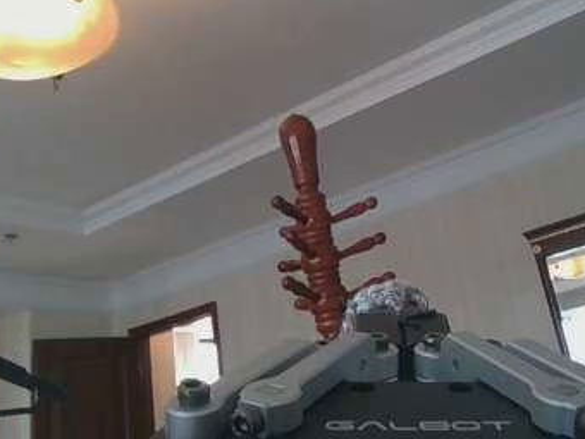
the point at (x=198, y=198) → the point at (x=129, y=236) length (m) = 0.8
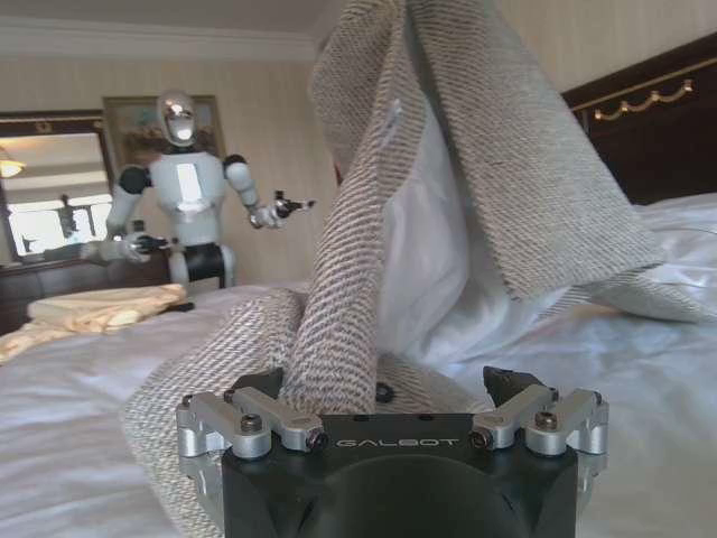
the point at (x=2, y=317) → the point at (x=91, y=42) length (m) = 2.0
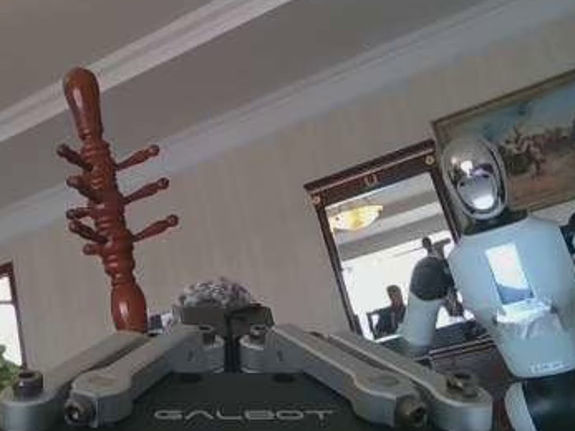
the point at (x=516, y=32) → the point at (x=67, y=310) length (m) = 3.3
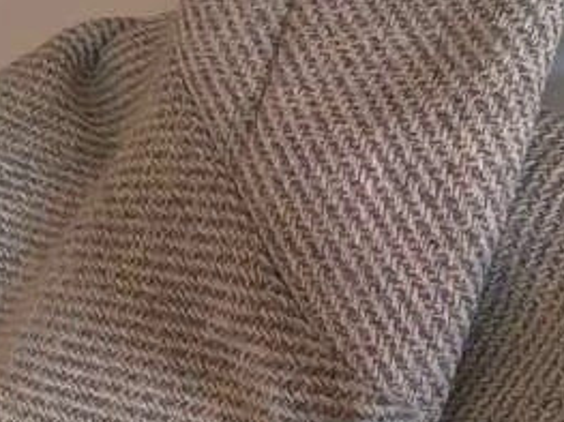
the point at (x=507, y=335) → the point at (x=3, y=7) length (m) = 0.4
